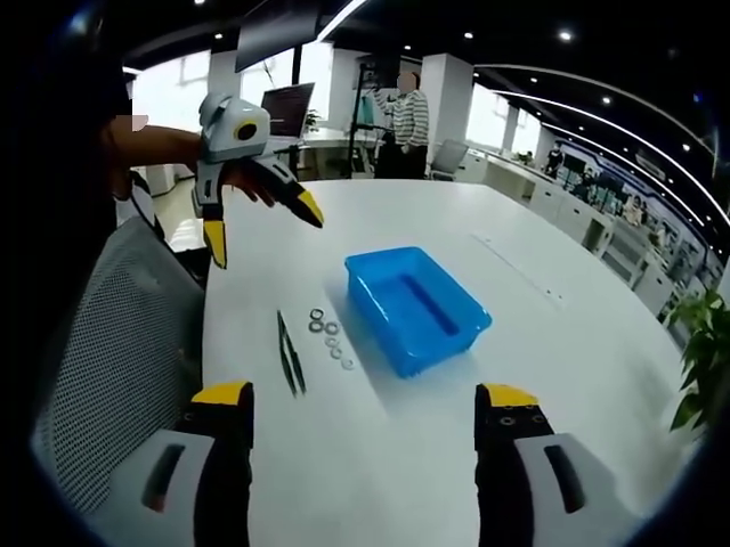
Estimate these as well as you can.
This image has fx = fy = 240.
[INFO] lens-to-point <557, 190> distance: 1.795 m
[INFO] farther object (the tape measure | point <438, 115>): not in the image
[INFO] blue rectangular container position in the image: <415, 305>
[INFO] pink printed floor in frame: N
